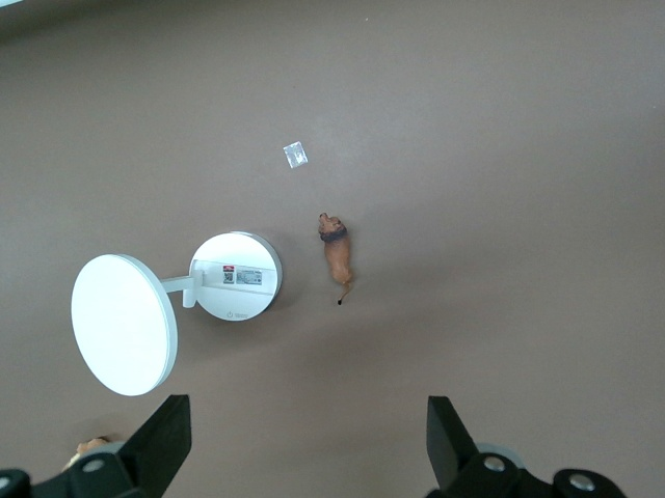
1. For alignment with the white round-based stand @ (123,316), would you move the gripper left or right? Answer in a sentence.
To line up with the white round-based stand @ (123,316), the gripper must shift left.
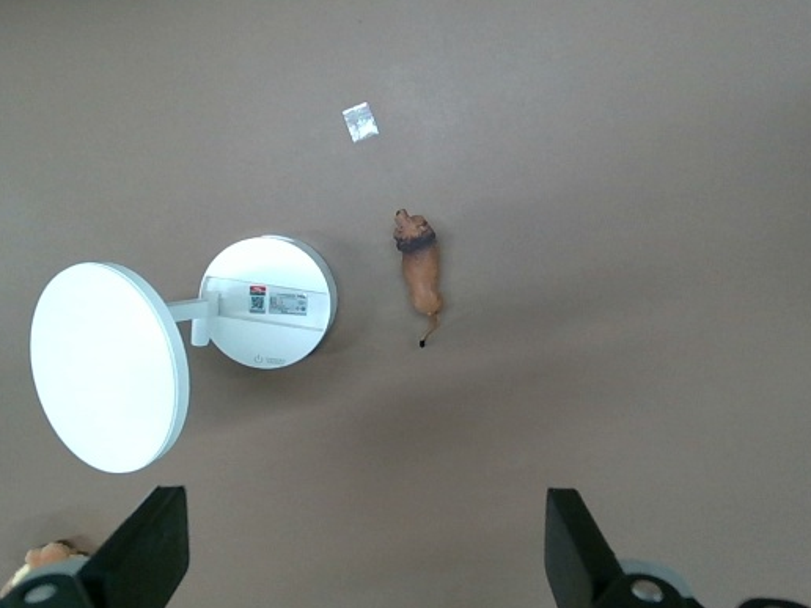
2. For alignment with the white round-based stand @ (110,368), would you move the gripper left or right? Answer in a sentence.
To line up with the white round-based stand @ (110,368), the gripper must shift left.
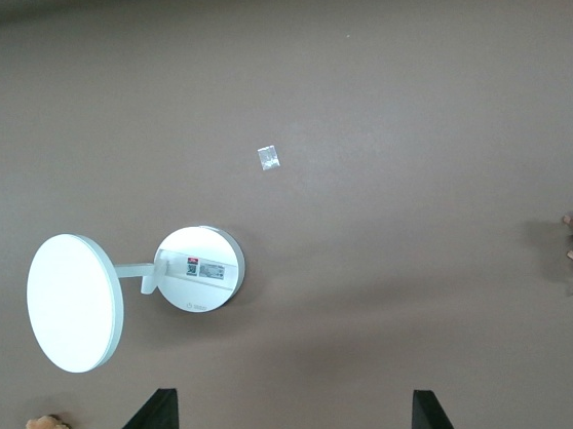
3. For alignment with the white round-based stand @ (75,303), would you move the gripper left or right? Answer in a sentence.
To line up with the white round-based stand @ (75,303), the gripper must shift left.
